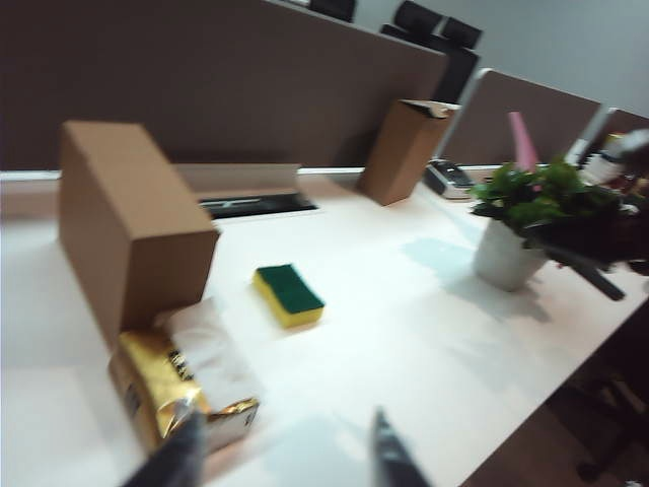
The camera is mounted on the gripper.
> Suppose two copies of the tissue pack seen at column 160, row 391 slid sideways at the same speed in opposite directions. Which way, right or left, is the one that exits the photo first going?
left
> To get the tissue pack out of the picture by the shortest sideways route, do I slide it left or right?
left
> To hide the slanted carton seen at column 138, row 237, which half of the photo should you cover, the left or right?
left
